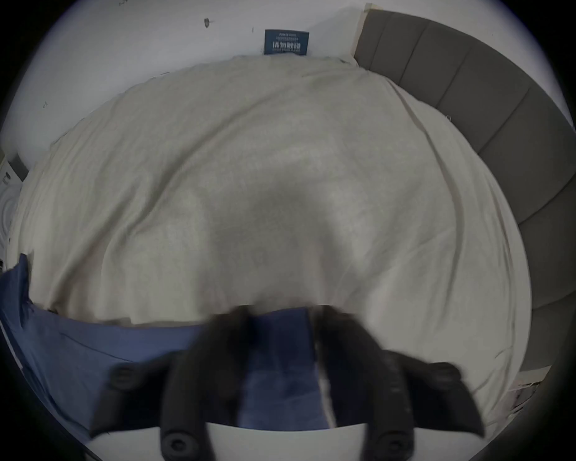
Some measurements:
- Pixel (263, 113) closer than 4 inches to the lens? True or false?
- False.
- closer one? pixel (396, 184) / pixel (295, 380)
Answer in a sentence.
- In the comparison between pixel (396, 184) and pixel (295, 380), the closer to the camera is pixel (295, 380).
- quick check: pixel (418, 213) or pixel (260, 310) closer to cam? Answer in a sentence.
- Comparing pixel (418, 213) with pixel (260, 310), the nearer to the camera is pixel (260, 310).
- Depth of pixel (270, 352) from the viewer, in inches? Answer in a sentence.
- The camera's distance to pixel (270, 352) comes out to 3.4 inches.
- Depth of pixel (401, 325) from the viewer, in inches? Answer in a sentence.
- Relative to the camera, pixel (401, 325) sits at a depth of 4.1 inches.
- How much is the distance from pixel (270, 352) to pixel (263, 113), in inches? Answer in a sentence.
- The distance separating pixel (270, 352) and pixel (263, 113) is roughly 9.2 inches.
